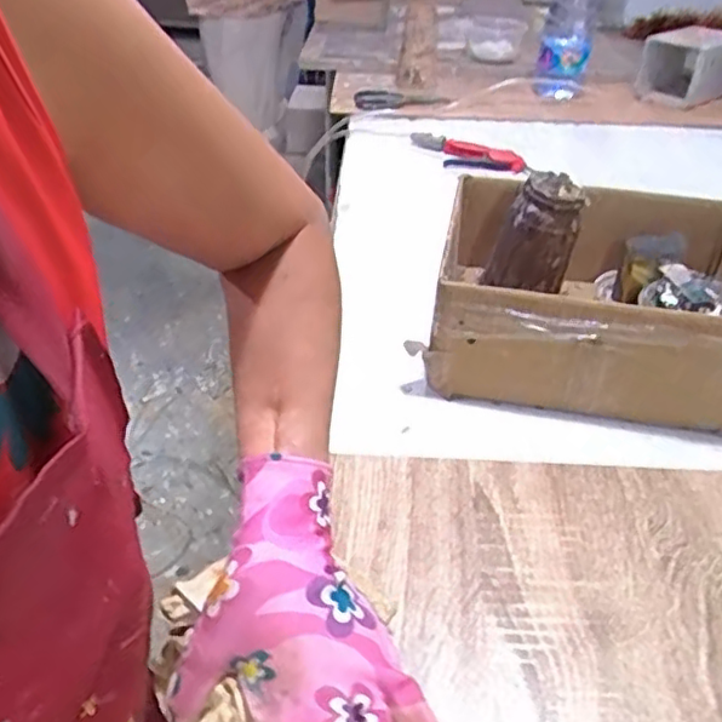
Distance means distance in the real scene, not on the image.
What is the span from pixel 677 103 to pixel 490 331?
3.120ft

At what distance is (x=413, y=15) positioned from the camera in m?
1.575

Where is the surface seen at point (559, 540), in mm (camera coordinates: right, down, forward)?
(126, 114, 463)

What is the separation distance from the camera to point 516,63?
5.261ft

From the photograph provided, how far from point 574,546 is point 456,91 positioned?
1293 mm

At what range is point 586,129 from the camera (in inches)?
49.74

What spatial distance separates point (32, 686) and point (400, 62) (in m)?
1.483

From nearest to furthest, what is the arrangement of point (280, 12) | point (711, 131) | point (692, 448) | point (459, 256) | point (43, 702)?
point (43, 702), point (692, 448), point (459, 256), point (711, 131), point (280, 12)

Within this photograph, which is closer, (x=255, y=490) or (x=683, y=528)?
(x=255, y=490)

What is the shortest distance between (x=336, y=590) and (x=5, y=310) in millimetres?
223

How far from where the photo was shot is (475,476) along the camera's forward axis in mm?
508

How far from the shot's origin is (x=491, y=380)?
2.309 feet

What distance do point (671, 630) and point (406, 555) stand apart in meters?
0.156

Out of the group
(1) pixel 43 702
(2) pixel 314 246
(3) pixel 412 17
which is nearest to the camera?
(1) pixel 43 702

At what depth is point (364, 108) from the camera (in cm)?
142.6

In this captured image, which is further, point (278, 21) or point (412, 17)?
point (278, 21)

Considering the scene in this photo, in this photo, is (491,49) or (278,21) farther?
(278,21)

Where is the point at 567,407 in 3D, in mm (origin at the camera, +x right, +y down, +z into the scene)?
(201, 45, 707)

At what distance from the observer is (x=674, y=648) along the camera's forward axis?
404 mm

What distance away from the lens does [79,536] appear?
0.230m

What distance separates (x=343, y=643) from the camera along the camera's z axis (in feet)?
1.138

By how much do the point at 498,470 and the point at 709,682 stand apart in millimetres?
179

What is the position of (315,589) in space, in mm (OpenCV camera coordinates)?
(-22, 112, 356)
